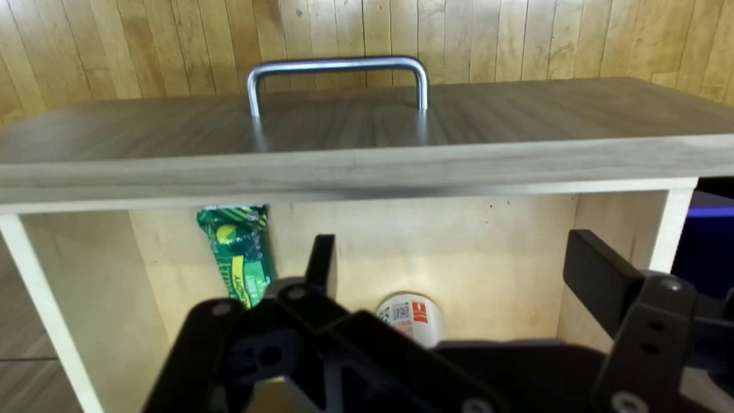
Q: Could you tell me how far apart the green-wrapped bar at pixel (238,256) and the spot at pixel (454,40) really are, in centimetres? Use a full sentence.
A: The vector from the green-wrapped bar at pixel (238,256) to the spot at pixel (454,40) has a length of 79.9 cm.
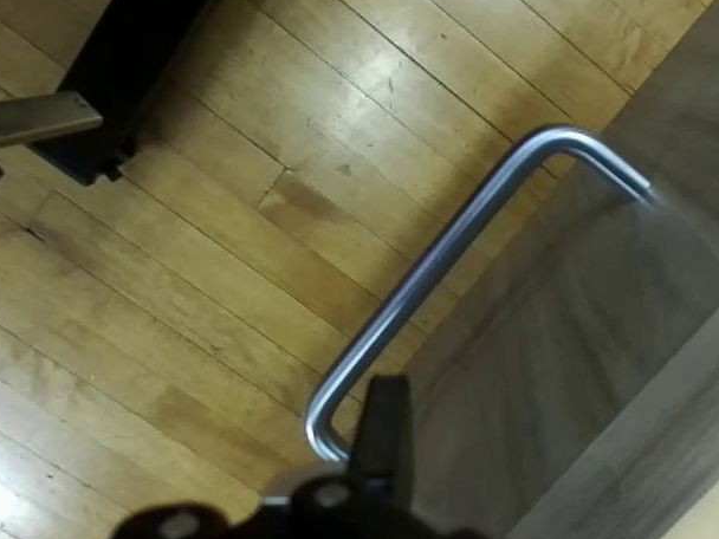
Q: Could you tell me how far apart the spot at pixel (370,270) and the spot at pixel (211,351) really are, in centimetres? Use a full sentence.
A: The vector from the spot at pixel (370,270) to the spot at pixel (211,351) has a length of 20.8 cm.
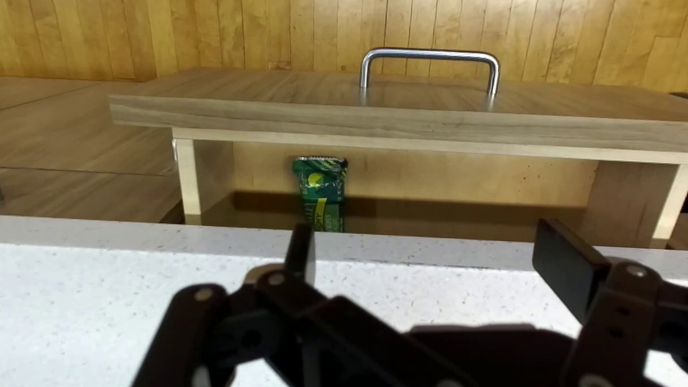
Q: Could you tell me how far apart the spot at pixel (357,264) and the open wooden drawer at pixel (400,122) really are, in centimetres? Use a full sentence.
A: The vector from the spot at pixel (357,264) to the open wooden drawer at pixel (400,122) has a length of 9.7 cm.
